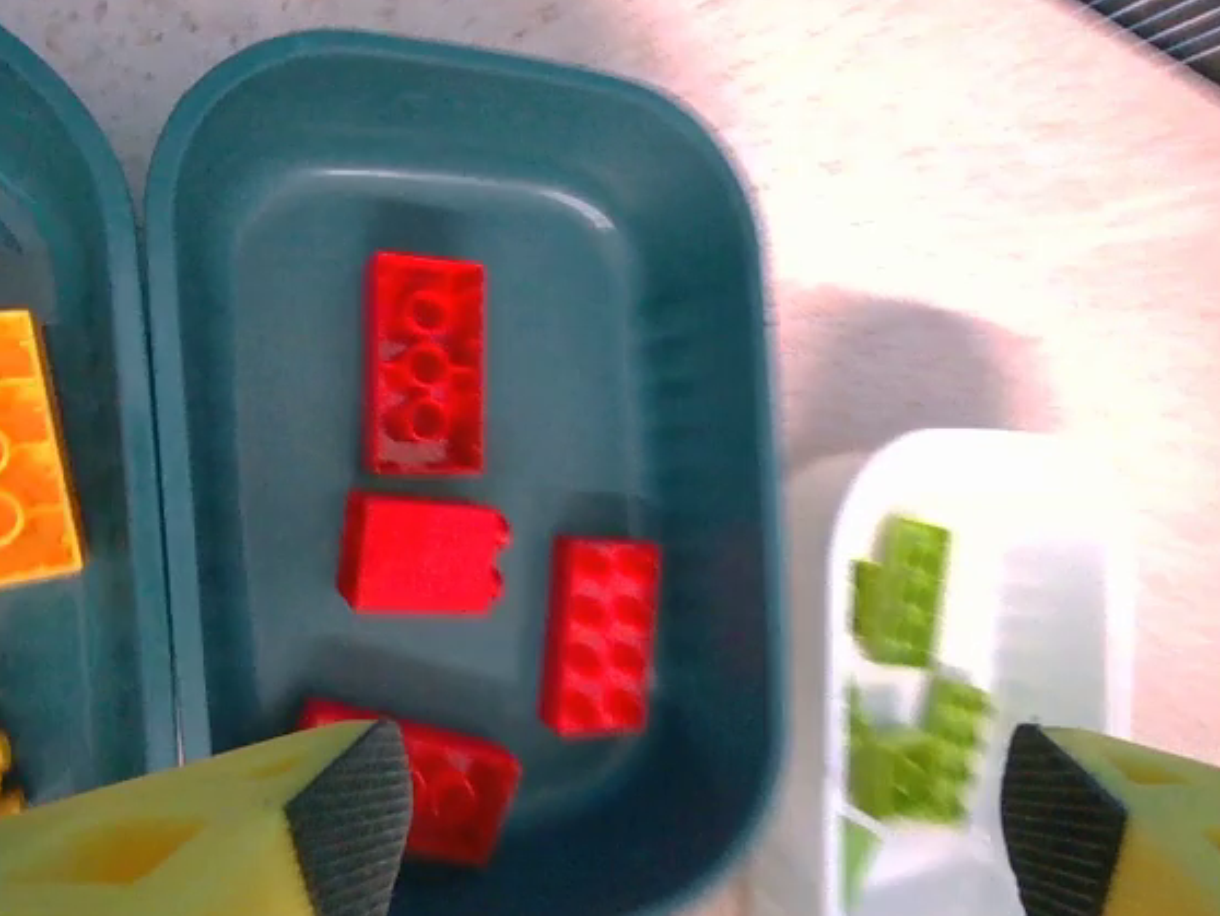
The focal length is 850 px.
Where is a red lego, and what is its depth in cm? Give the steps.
Position in the image: (602, 578)
Endpoints: (591, 735), (608, 542)
Size in pixels = √((608 - 591)² + (735 - 542)²) = 194 px
Actual size ≈ 6.5 cm
Distance from the camera = focal length × actual size / size in pixels = 850 × 6.5 / 194 = 28.5 cm
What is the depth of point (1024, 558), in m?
0.394
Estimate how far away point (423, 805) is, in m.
0.246
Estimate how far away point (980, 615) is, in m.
0.404
